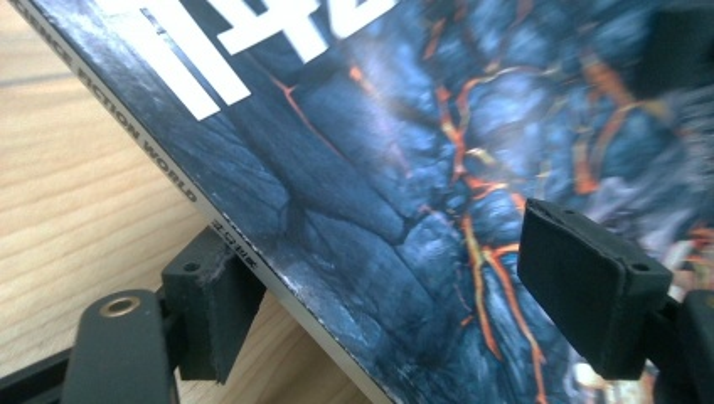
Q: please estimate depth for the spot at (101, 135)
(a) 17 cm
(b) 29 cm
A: a
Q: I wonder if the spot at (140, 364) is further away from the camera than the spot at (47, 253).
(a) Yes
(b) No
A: b
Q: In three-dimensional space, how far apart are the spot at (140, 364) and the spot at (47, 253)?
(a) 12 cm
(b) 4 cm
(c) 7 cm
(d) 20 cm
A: a
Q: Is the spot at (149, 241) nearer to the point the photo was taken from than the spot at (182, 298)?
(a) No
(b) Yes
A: a
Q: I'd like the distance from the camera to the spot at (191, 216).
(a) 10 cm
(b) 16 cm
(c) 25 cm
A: b
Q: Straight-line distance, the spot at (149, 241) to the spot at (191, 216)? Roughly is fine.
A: 2 cm
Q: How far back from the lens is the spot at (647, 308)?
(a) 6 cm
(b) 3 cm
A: a
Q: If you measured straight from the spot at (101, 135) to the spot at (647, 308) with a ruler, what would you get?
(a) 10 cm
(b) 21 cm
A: b
